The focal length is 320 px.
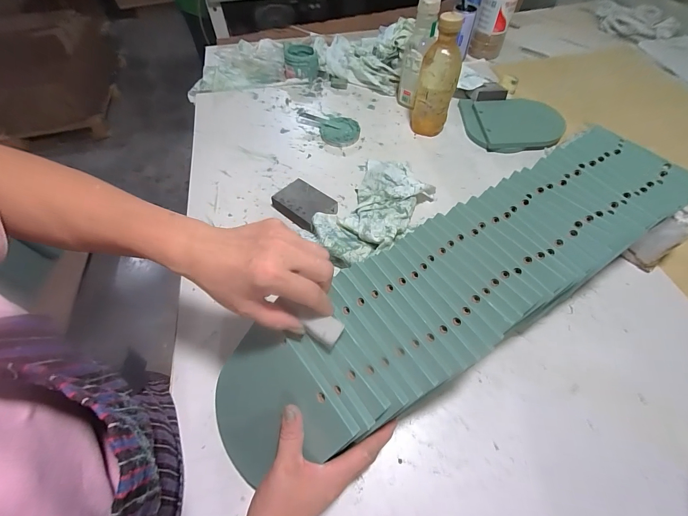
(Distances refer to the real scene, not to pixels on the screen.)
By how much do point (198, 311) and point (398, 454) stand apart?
340 millimetres

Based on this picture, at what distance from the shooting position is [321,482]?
279 mm

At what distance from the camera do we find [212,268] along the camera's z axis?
0.26 m

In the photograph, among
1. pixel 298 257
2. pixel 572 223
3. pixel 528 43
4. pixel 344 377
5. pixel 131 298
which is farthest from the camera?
pixel 131 298

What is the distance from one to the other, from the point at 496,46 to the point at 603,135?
61.2cm

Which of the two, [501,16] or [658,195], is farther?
[501,16]

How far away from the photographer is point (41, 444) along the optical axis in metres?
0.19

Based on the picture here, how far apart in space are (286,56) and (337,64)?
133 millimetres

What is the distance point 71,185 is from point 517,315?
0.44 metres

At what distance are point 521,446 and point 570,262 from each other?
0.744 feet

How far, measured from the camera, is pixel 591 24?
1008 millimetres

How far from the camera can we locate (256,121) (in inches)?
28.81

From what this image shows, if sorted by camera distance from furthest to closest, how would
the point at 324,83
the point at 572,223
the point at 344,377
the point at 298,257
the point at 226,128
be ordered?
the point at 324,83 → the point at 226,128 → the point at 572,223 → the point at 344,377 → the point at 298,257

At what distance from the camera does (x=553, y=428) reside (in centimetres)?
38.8

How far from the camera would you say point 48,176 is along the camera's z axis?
28.5 centimetres

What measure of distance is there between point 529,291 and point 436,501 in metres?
0.25

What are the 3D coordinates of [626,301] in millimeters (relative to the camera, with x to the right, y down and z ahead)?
(430, 66, 481)

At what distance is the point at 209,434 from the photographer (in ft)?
1.27

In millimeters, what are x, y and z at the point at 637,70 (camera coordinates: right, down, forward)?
(769, -492, 828)

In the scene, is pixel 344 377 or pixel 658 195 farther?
pixel 658 195

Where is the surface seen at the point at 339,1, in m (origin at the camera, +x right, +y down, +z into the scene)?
(-0.021, -1.188, 1.465)

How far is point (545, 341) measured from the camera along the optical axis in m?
0.45
